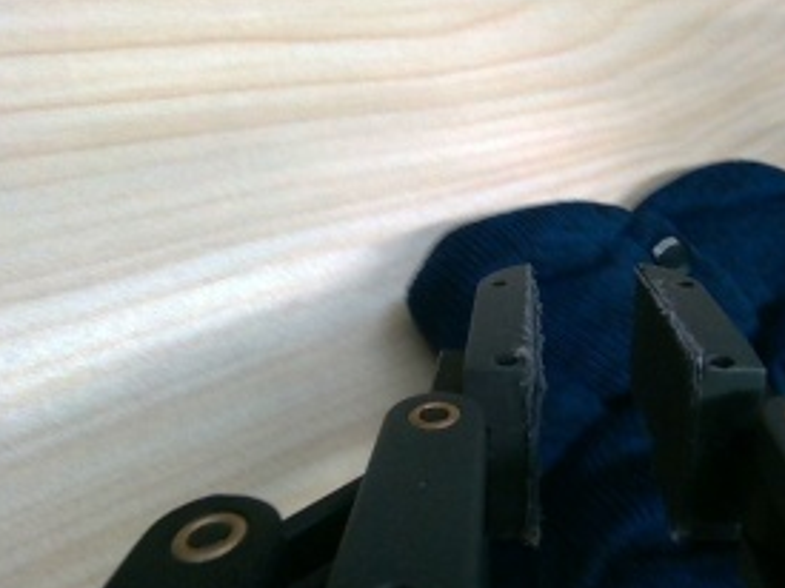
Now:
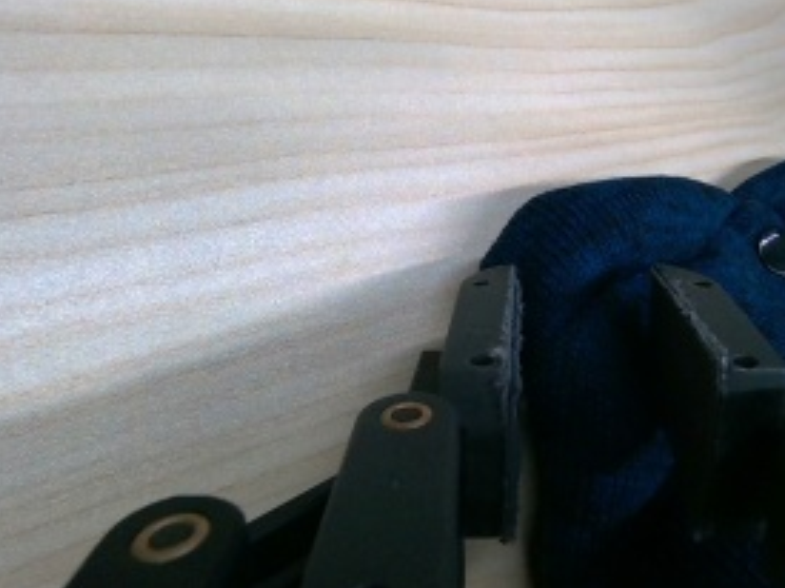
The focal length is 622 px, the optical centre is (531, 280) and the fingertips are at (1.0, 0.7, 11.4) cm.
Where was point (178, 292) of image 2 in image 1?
[163, 339]
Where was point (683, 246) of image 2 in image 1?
[578, 259]
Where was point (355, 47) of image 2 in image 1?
[293, 128]
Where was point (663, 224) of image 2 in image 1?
[556, 242]
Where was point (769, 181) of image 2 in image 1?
[669, 193]
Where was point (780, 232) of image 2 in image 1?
[676, 237]
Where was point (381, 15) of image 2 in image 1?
[313, 99]
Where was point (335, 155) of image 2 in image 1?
[281, 218]
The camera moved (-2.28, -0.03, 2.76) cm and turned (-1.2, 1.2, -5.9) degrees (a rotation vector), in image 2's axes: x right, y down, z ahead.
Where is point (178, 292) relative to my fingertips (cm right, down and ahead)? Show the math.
Same point in image 1: (163, 339)
Lens distortion: small
With the camera's turn undone = (163, 339) rotated by (1.2, -1.2, 5.9) degrees = (142, 287)
Shift in x = 142 - 178 = -36 px
Pixels from centre = 142 - 531 = -389 px
Depth = (focal length · move right - pixels from centre · move ahead) / shift = (622 · (-2.28) - (-389) · 2.76) / (-36) = (-1418.16 - (-1073.64)) / (-36) = -344.52 / (-36) = 9.6 cm
Right of the camera = (x - centre x) · depth / focal length = (178 - 531) · 9.6 / 622 = -5.4 cm
Down from the camera = (y - centre y) · depth / focal length = (292 - 280) · 9.6 / 622 = 0.2 cm
Offset = (right, down, depth) - fingertips = (-5.4, 0.2, 9.6) - (1.0, 0.7, 11.4) = (-6.4, -0.5, -1.8) cm
Between the fingers? no
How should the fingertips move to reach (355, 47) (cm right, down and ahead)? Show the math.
Same point in image 1: (293, 128)
Lens distortion: small
With the camera's turn undone = (293, 128) rotated by (1.2, -1.2, 5.9) degrees = (294, 88)
Shift in x = 294 - 355 = -61 px
Pixels from centre = 294 - 531 = -237 px
Depth = (focal length · move right - pixels from centre · move ahead) / shift = (622 · (-2.28) - (-237) · 2.76) / (-61) = (-1418.16 - (-654.12)) / (-61) = -764.04 / (-61) = 12.5 cm
Right of the camera = (x - centre x) · depth / focal length = (355 - 531) · 12.5 / 622 = -3.5 cm
Down from the camera = (y - centre y) · depth / focal length = (47 - 280) · 12.5 / 622 = -4.7 cm
Offset = (right, down, depth) - fingertips = (-3.5, -4.7, 12.5) - (1.0, 0.7, 11.4) = (-4.5, -5.4, 1.1) cm
Between the fingers? no
